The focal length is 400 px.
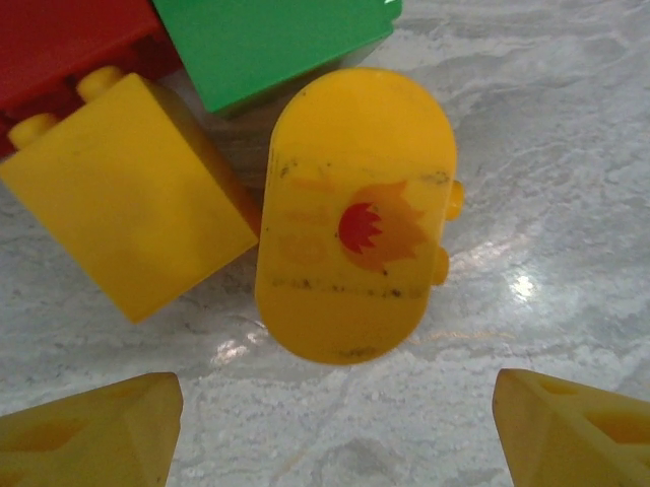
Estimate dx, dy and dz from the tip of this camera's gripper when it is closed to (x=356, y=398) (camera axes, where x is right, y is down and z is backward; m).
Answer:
(0.007, 0.015, -0.036)

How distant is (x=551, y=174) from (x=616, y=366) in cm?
7.6

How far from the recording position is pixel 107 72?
73 millimetres

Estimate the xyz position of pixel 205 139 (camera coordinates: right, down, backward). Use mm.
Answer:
(-30, -26, -97)

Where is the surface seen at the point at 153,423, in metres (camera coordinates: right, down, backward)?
(-0.036, 0.037, -0.081)

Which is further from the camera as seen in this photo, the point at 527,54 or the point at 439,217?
the point at 527,54

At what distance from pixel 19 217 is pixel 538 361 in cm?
16.2

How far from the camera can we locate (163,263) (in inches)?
3.10

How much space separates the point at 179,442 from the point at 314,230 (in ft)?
0.299

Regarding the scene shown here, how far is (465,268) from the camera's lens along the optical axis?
0.122 m

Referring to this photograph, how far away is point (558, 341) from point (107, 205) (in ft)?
0.455

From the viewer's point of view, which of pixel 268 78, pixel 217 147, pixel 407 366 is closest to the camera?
pixel 268 78

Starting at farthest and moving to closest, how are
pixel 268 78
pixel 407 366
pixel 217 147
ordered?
1. pixel 407 366
2. pixel 217 147
3. pixel 268 78

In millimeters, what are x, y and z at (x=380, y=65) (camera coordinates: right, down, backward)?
(13, -47, -105)

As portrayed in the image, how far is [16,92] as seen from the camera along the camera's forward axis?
69mm

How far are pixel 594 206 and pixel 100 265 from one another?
0.136 meters

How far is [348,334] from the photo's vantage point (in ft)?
0.284

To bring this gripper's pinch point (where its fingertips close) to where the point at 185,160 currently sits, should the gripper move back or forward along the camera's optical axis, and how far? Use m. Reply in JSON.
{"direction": "back", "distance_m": 0.018}

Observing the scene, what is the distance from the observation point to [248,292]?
11.6 cm

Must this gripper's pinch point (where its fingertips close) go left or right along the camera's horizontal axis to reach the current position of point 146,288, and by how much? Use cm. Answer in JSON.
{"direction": "left", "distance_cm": 3.8}

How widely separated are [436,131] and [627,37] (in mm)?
79

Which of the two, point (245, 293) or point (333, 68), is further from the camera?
point (245, 293)

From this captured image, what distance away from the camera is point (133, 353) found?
116mm

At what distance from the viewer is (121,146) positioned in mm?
72

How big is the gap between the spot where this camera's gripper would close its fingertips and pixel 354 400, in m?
0.040

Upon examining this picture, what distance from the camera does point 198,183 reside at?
7.6 centimetres
